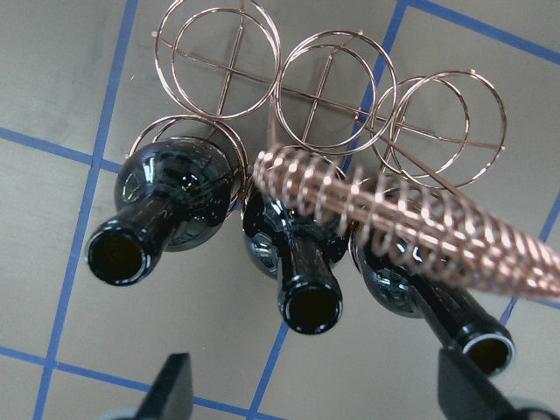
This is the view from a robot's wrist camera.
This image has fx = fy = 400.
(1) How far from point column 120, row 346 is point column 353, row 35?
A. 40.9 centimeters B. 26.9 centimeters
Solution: A
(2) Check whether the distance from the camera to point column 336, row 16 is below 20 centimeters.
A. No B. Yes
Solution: A
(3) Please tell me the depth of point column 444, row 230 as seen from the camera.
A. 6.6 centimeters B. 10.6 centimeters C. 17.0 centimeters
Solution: B
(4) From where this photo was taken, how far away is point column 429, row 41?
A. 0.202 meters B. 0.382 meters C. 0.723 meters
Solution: B
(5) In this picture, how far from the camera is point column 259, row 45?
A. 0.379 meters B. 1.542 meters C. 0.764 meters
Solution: A
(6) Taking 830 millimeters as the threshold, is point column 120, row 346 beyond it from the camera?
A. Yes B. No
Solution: B
